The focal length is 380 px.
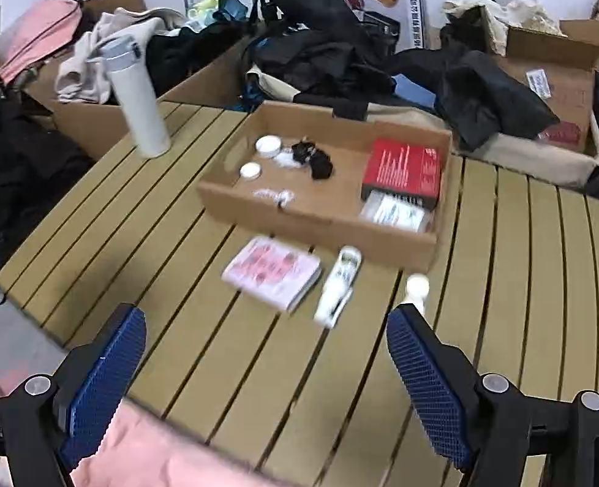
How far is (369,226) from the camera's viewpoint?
16.45 inches

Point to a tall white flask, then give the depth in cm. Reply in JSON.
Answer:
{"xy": [139, 98], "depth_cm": 54.4}

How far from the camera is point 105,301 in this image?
1.504 feet

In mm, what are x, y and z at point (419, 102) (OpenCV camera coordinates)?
(274, -307, 771)

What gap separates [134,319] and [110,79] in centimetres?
55.4

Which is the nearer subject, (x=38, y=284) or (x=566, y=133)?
(x=38, y=284)

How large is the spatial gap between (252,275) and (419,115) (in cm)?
41.6

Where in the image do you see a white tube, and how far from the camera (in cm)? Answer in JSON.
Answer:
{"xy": [338, 285], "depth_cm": 42.5}

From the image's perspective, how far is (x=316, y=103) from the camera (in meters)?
0.705

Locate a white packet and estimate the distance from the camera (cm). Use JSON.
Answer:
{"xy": [393, 214], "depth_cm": 45.5}

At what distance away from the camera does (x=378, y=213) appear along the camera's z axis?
0.456 meters

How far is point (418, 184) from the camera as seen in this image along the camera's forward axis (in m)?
0.492

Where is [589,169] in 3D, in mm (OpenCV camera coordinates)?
(538, -117, 531)

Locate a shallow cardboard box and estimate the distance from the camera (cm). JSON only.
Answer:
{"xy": [304, 214], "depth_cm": 44.6}

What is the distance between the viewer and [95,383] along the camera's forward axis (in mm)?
79

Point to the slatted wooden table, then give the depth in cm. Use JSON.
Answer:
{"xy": [549, 312], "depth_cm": 39.8}

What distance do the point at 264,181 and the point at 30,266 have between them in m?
0.413

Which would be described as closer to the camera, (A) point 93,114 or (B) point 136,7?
(A) point 93,114

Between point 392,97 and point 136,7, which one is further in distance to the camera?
point 136,7

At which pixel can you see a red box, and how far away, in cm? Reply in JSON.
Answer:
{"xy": [405, 162], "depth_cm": 51.9}

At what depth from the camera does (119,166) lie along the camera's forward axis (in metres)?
0.634

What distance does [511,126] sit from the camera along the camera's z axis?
53.8 cm

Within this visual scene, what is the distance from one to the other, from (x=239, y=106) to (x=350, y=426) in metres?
0.881
